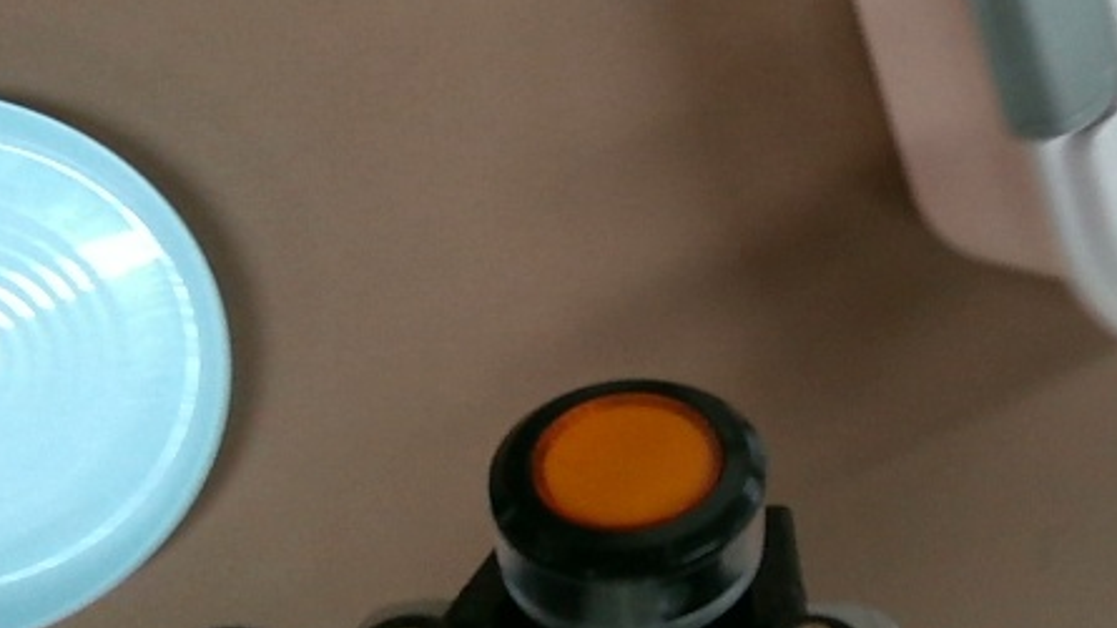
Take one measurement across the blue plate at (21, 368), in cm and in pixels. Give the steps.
Physical span ≈ 16.6 cm
Edges: (65, 124), (65, 616)
Span in pixels = 616 − 124 = 492 px
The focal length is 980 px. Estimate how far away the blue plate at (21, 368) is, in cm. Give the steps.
Depth = focal length × physical span ÷ span in pixels = 980 × 16.6 ÷ 492 = 33.1 cm
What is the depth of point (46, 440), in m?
0.331
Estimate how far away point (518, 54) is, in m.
0.379
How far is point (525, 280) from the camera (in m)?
0.382
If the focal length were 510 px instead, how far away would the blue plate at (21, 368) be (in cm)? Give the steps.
Depth = focal length × physical span ÷ span in pixels = 510 × 16.6 ÷ 492 = 17.2 cm
